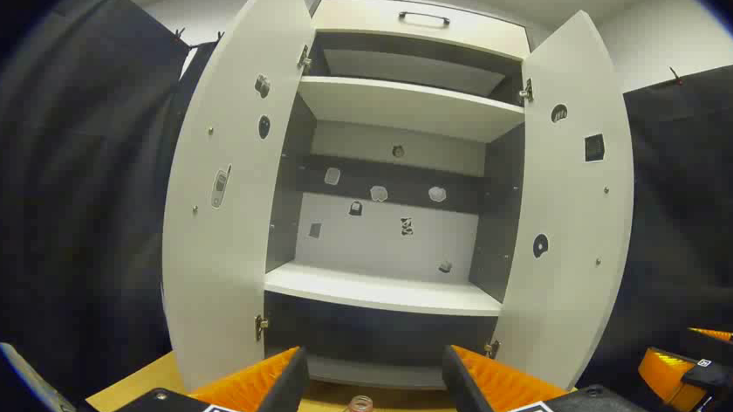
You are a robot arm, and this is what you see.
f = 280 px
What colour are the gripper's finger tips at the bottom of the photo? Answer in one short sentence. The finger tips are orange.
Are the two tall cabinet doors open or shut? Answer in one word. Open
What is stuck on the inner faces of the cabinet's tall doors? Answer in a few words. Small black, grey and white stickers
What's the camera depth reading for the white shelf at (x=384, y=288) in mm? Format: JSON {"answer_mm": 575}
